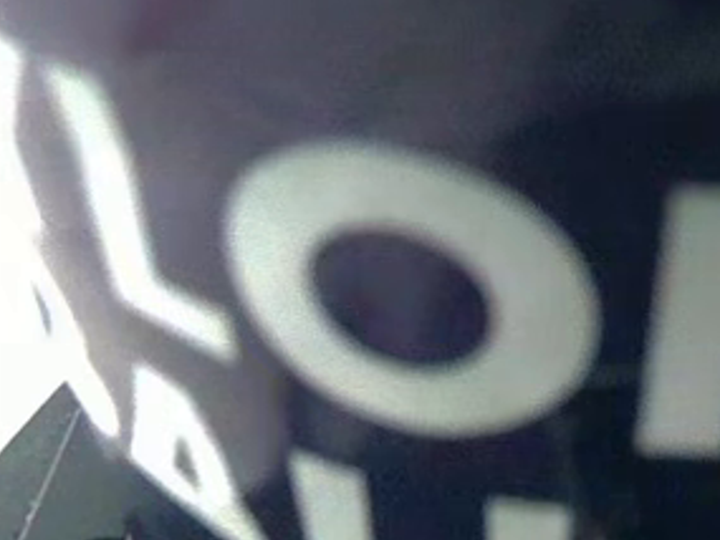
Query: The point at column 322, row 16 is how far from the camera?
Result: 4.2 cm.
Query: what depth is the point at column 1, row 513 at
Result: 6.7 cm.
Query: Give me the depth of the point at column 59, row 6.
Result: 4.8 cm.
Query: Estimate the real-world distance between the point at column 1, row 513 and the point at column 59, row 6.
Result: 3.5 cm.
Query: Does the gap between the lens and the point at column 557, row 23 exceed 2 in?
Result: No.
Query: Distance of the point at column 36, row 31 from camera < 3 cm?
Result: No.
